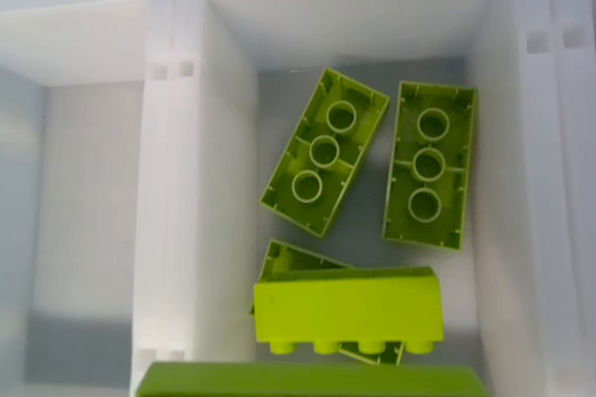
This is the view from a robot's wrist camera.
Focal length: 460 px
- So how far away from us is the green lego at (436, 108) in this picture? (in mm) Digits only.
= 188
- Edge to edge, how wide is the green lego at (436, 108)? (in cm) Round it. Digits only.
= 3
